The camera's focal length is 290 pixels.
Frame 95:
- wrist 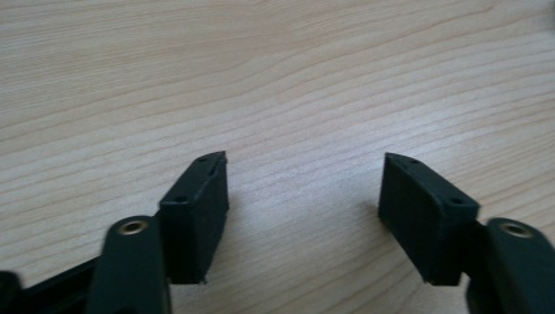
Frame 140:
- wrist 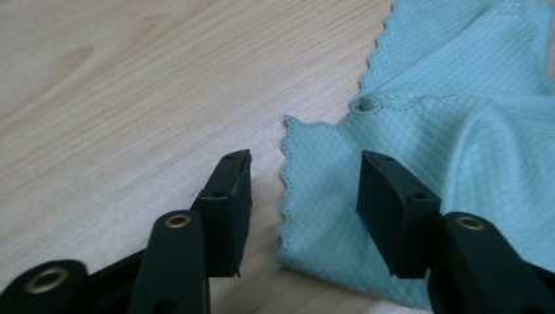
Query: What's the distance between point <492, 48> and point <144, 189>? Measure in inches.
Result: 6.4 inches
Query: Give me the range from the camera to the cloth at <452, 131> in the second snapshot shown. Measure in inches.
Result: 3.9 inches
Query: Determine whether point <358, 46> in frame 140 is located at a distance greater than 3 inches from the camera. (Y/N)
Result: Y
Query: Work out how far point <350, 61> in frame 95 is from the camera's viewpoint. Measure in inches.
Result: 5.9 inches
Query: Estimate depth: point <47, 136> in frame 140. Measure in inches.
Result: 4.6 inches
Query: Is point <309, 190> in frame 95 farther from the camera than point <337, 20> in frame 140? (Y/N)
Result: N
